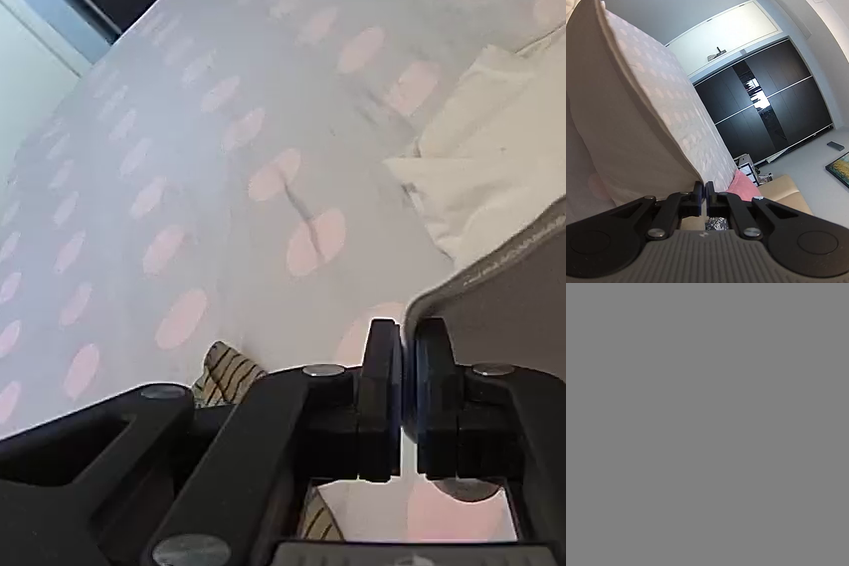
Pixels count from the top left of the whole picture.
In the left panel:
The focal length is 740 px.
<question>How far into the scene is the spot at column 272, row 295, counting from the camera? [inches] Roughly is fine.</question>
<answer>26 inches</answer>
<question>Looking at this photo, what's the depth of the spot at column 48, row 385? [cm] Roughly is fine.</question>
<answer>87 centimetres</answer>
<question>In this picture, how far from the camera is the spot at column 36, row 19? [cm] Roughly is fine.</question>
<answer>232 centimetres</answer>
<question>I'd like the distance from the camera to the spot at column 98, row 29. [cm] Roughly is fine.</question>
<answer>247 centimetres</answer>
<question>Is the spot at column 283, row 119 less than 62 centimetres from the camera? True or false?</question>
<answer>false</answer>
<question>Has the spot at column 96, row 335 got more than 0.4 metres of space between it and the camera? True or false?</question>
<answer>true</answer>
